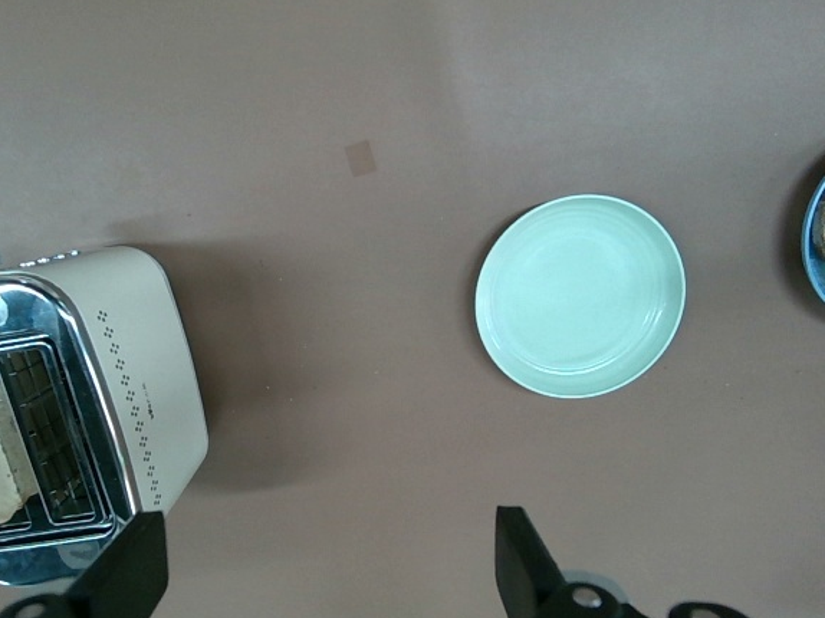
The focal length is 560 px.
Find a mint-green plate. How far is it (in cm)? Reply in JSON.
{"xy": [582, 295], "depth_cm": 54.6}
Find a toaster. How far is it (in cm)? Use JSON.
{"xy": [56, 407], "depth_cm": 41.7}
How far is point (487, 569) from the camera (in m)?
0.63
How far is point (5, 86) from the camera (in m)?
0.53
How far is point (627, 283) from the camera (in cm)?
54.1
